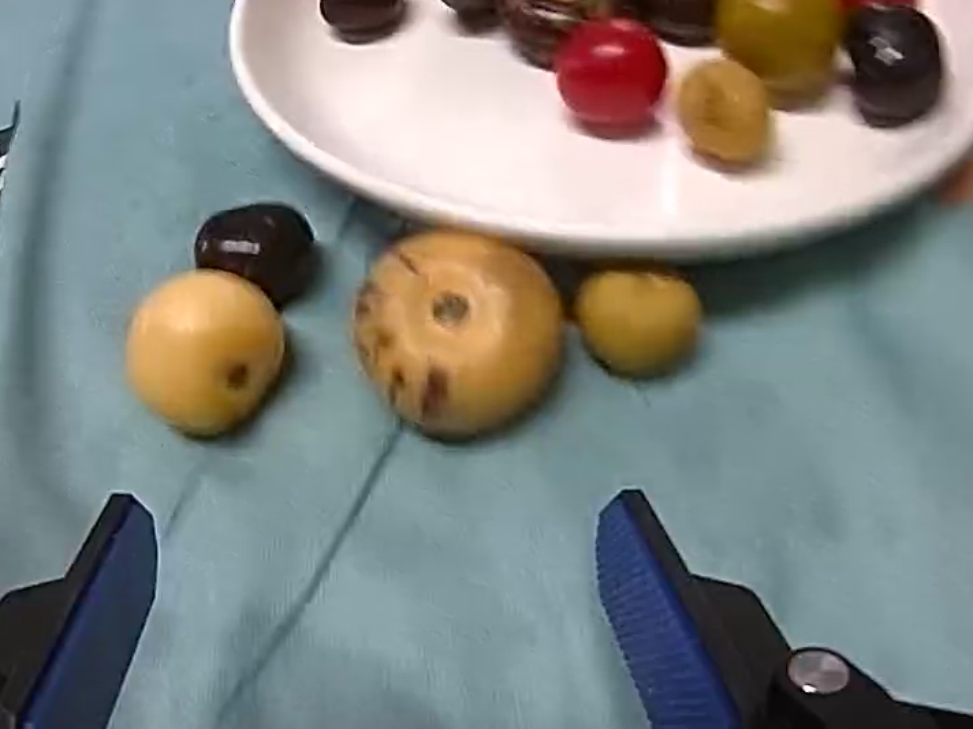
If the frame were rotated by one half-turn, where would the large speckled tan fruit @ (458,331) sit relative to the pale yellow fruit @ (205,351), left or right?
Left.
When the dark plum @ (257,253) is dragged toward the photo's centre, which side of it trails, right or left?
Left.
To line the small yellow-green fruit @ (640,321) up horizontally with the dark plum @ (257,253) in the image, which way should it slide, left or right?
Left.
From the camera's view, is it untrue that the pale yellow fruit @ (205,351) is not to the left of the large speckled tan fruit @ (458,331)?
Yes.
